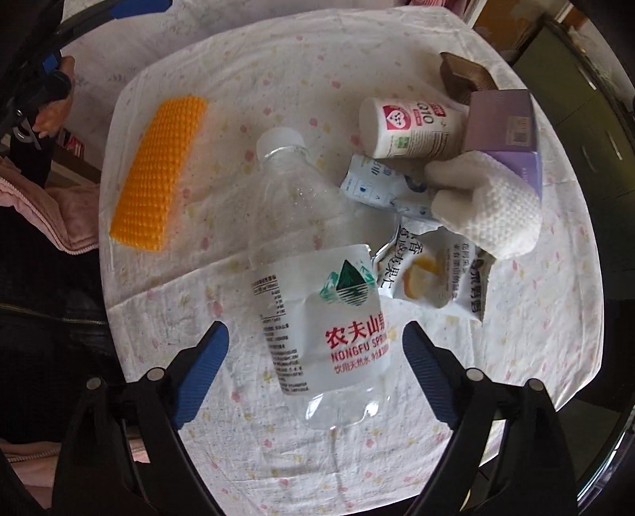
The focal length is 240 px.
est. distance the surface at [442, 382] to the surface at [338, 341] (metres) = 0.05
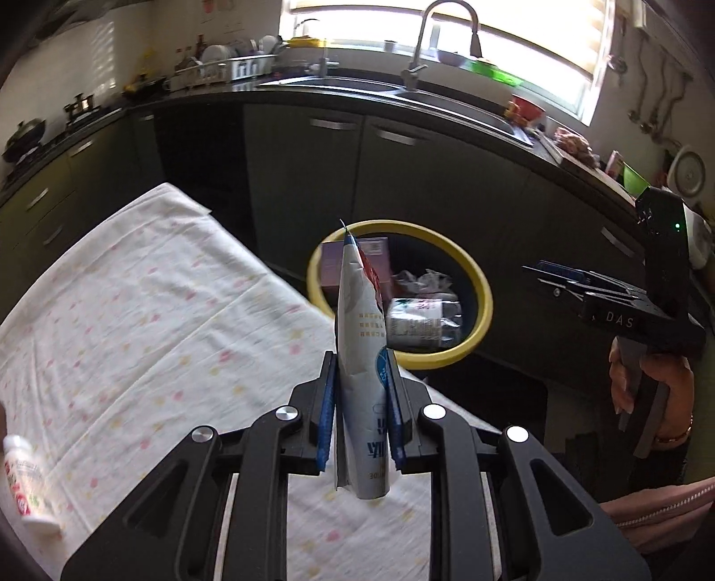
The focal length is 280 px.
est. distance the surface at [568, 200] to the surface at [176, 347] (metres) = 0.73
